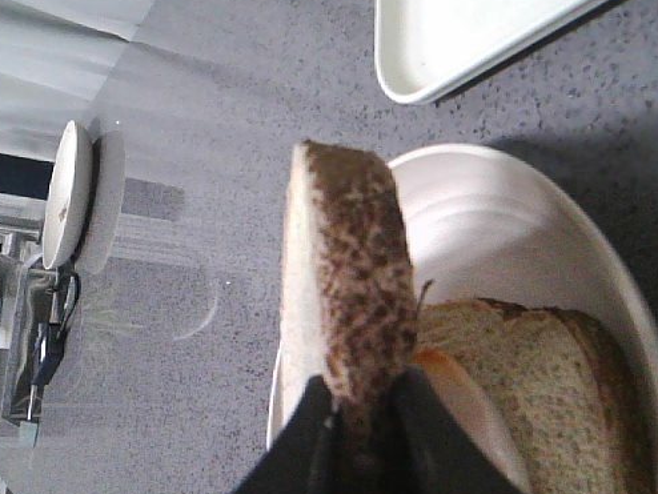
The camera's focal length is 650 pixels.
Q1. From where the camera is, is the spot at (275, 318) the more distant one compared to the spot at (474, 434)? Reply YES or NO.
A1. YES

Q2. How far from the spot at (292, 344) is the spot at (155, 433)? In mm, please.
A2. 405mm

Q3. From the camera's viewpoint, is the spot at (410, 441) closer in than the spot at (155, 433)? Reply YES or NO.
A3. YES

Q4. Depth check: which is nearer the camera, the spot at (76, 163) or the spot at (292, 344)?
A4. The spot at (292, 344)

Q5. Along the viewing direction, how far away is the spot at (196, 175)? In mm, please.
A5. 537mm

